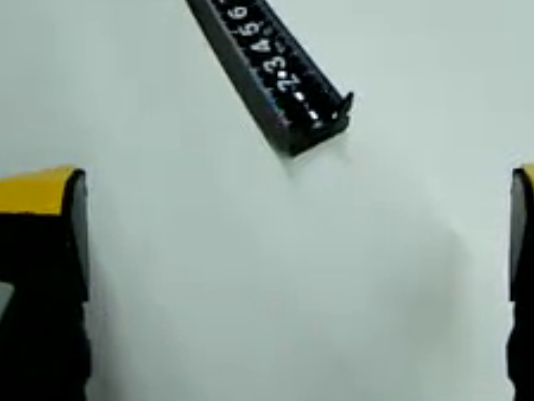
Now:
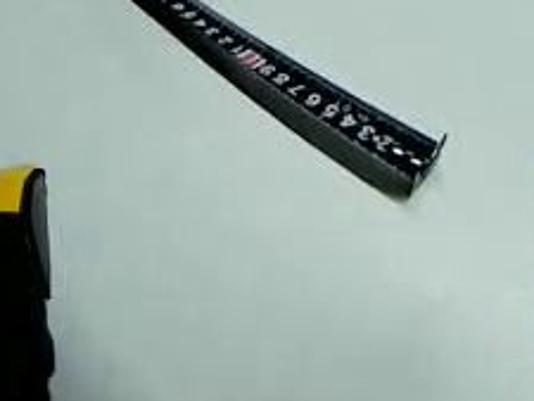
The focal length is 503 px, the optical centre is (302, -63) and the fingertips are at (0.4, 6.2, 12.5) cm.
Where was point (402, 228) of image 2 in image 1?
[280, 189]
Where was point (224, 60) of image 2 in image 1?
out of view
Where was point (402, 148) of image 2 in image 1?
[304, 94]
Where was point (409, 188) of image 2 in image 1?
[295, 144]
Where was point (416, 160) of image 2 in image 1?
[313, 113]
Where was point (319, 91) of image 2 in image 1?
[248, 5]
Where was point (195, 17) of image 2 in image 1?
out of view
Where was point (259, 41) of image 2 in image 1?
out of view
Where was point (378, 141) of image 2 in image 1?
[282, 77]
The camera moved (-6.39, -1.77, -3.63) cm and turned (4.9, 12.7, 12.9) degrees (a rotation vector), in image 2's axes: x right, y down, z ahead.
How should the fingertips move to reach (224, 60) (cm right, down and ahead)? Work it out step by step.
Same point in image 1: out of view, so can't triangulate
Depth by eye: about 24.6 cm
Right of the camera: about -3.9 cm
Down from the camera: about 6.2 cm
Offset = (right, down, depth) - fingertips = (-3.9, 6.2, 24.6) - (0.4, 6.2, 12.5) = (-4.3, 0.0, 12.1) cm
Between the fingers? no
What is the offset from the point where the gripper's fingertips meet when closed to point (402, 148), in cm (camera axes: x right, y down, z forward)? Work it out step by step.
Same point in image 1: (304, 94)
Lens distortion: significant, but it mostly cancels in the depth
Corrected for the turn = (304, 94) rotated by (-4.9, -12.7, -12.9) degrees = (232, 154)
Disparity in x = 232 - 402 = -170 px
Pixels from centre = 232 - 302 = -70 px
Depth = (focal length * move right - pixels from centre * move ahead) / disparity = (503 * (-6.39) - (-70) * (-3.63)) / (-170) = (-3214.17 - 254.1) / (-170) = -3468.27 / (-170) = 20.4 cm
Right of the camera: about 4.4 cm
Down from the camera: about 9.2 cm
Offset = (right, down, depth) - fingertips = (4.4, 9.2, 20.4) - (0.4, 6.2, 12.5) = (4.0, 3.0, 7.9) cm
Between the fingers? no
